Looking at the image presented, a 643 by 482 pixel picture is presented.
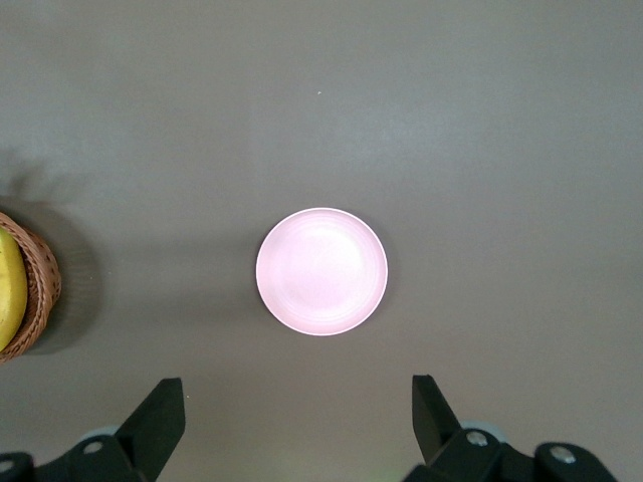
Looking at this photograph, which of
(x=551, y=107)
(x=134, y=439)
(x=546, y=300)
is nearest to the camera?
(x=134, y=439)

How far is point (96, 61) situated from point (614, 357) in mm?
926

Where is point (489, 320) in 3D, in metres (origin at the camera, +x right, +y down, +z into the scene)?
(0.265, 0.125, 0.618)

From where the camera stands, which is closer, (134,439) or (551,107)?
(134,439)

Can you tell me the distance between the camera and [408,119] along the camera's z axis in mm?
574

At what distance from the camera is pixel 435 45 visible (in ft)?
1.83

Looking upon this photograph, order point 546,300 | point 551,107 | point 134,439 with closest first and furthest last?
point 134,439 → point 551,107 → point 546,300

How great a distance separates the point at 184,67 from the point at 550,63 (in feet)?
1.75

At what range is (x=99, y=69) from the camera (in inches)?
22.30

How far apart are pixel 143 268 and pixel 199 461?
345mm

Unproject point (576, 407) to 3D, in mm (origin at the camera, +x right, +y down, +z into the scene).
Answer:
(419, 274, 639)

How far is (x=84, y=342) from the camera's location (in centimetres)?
63.0

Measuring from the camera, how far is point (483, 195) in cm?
58.9

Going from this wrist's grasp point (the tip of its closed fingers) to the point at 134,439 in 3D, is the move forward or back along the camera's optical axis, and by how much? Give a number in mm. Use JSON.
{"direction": "back", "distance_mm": 51}

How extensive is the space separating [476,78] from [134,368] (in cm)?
70.1

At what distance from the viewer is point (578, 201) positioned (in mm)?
589

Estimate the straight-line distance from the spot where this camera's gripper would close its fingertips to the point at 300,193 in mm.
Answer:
448

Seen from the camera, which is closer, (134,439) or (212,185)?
(134,439)

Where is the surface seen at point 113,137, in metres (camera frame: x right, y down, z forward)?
(-0.317, -0.159, 0.580)

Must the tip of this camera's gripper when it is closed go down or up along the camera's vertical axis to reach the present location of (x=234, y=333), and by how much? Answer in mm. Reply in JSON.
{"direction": "down", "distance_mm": 87}

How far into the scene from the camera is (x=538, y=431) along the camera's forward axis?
64.6 cm

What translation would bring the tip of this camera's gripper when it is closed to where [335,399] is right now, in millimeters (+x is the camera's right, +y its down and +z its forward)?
(29, 199, 476)

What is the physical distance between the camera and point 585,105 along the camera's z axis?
56.9 cm

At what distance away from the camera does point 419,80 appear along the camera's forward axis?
1.856ft

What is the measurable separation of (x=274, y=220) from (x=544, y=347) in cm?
47.9

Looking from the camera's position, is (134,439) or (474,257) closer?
(134,439)

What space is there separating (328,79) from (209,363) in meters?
0.48
